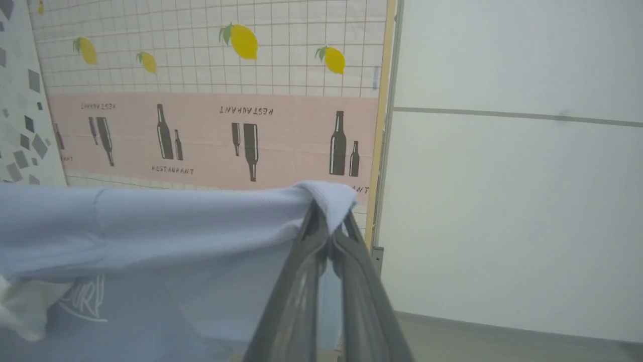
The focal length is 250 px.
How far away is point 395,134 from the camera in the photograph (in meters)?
0.828

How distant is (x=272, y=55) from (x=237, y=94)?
14.7 cm

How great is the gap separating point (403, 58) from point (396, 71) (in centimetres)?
4.3

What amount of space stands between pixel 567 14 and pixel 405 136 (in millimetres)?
529

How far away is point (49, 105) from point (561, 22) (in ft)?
5.336

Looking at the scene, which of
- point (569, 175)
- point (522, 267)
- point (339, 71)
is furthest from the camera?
point (522, 267)

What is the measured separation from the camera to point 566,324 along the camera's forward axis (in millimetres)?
919

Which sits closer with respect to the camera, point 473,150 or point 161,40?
point 161,40

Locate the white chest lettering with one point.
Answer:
(86,301)

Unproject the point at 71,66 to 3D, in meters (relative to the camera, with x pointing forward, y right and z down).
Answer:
(0.761, -0.818, -0.366)

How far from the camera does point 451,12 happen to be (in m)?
0.693

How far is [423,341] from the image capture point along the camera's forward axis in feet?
3.196

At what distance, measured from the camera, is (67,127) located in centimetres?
82.9

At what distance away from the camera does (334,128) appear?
0.700 meters

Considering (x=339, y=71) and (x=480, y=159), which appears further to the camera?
(x=480, y=159)

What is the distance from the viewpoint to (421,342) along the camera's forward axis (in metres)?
0.970

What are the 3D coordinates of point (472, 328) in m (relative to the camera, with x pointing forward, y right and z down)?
(0.986, 0.604, 0.605)

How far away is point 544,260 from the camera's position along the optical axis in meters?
0.869
